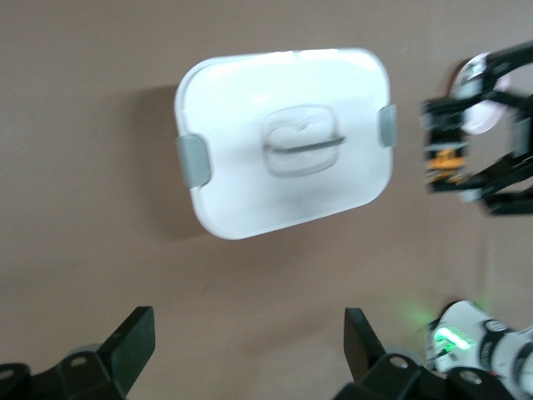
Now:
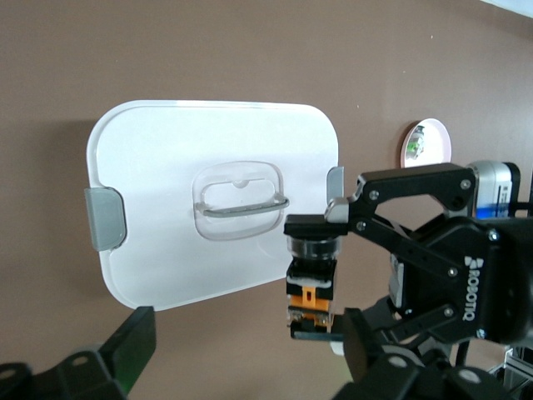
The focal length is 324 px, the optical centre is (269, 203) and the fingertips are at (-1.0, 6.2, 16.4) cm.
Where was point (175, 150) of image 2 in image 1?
[245, 99]
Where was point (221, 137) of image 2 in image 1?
[281, 86]
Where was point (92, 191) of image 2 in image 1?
[183, 138]
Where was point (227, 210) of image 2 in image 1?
[291, 149]
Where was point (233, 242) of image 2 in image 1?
[299, 179]
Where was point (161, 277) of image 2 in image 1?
[243, 208]
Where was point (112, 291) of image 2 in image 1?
[203, 222]
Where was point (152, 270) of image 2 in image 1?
[236, 202]
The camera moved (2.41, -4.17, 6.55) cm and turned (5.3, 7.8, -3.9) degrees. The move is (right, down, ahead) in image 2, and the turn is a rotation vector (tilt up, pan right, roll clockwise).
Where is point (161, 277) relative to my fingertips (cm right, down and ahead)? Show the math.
In image 1: (243, 208)
Lens distortion: small
Corrected for the turn = (243, 208) rotated by (-5.3, -7.8, 3.9) degrees = (196, 235)
Disparity in y = 235 - 277 = -42 px
Pixels from centre = 235 - 203 = 32 px
Depth = (focal length × move down - pixels from centre × move ahead) / disparity = (324 × (-4.17) - 32 × 6.55) / (-42) = (-1351.08 - 209.6) / (-42) = -1560.68 / (-42) = 37.2 cm
Right of the camera = (x - centre x) × depth / focal length = (161 - 269) × 37.2 / 324 = -12.4 cm
Down from the camera = (y - centre y) × depth / focal length = (277 - 203) × 37.2 / 324 = 8.5 cm
Offset = (right, down, depth) - fingertips = (-12.4, 8.5, 37.2) - (-1.0, 6.2, 16.4) = (-11.4, 2.3, 20.8) cm
Would closing now pinch that exact spot? no
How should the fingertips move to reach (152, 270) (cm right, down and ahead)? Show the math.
In image 1: (236, 202)
Lens distortion: small
Corrected for the turn = (236, 202) rotated by (-5.3, -7.8, 3.9) degrees = (189, 229)
Disparity in y = 229 - 270 = -41 px
Pixels from centre = 229 - 203 = 26 px
Depth = (focal length × move down - pixels from centre × move ahead) / disparity = (324 × (-4.17) - 26 × 6.55) / (-41) = (-1351.08 - 170.3) / (-41) = -1521.38 / (-41) = 37.1 cm
Right of the camera = (x - centre x) × depth / focal length = (152 - 269) × 37.1 / 324 = -13.4 cm
Down from the camera = (y - centre y) × depth / focal length = (270 - 203) × 37.1 / 324 = 7.7 cm
Offset = (right, down, depth) - fingertips = (-13.4, 7.7, 37.1) - (-1.0, 6.2, 16.4) = (-12.4, 1.5, 20.7) cm
Would closing now pinch that exact spot? no
